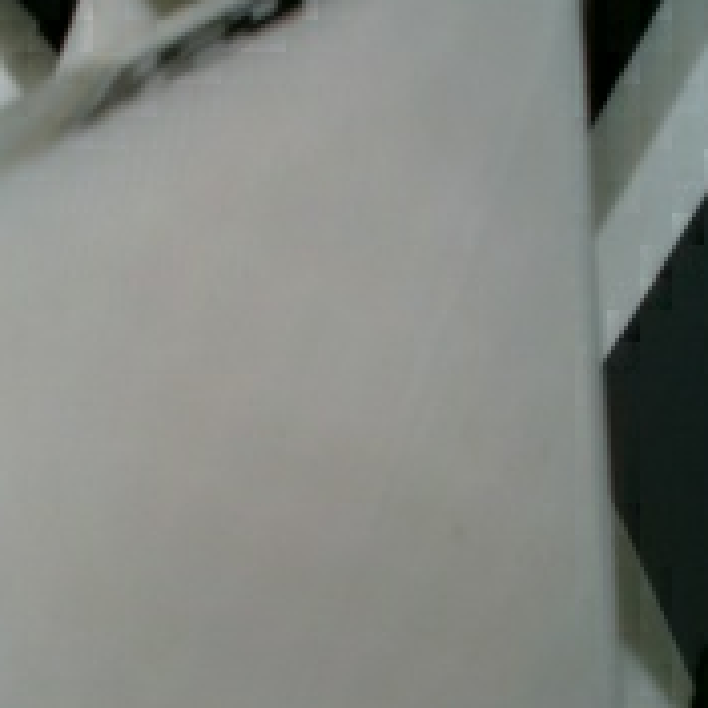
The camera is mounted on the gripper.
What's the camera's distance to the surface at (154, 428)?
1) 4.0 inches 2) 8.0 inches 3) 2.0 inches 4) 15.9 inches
3)
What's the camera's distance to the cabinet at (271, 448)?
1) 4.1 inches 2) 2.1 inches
2)
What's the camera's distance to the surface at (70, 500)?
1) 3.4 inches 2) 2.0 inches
2)
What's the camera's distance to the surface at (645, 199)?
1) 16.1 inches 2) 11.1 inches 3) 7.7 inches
3)
